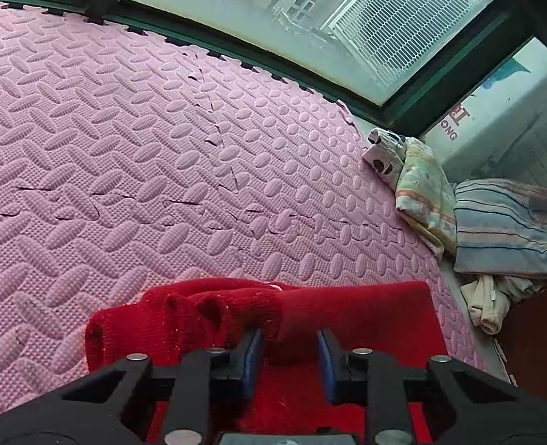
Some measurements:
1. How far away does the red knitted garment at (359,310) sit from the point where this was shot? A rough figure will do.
~0.19 m
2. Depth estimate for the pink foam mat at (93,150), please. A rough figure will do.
~0.24 m
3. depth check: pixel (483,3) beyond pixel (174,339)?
Yep
